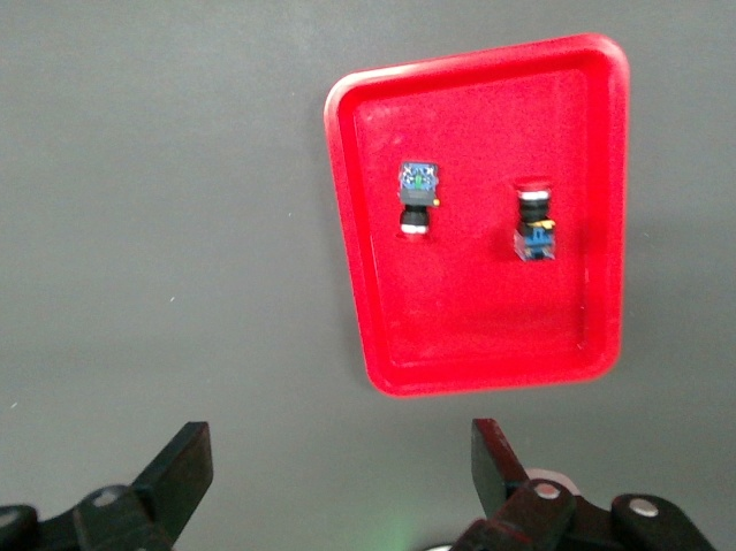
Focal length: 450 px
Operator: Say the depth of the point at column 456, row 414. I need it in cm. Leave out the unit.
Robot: 52.1
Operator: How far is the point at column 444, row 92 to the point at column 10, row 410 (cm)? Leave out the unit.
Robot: 63.9
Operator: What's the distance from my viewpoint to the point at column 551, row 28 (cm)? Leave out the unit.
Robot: 39.2
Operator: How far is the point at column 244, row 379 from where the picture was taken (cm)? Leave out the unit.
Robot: 52.3
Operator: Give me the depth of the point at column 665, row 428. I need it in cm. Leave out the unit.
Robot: 50.8
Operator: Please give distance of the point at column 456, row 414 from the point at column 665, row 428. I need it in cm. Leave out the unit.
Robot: 24.1
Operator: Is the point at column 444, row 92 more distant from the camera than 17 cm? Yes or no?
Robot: Yes
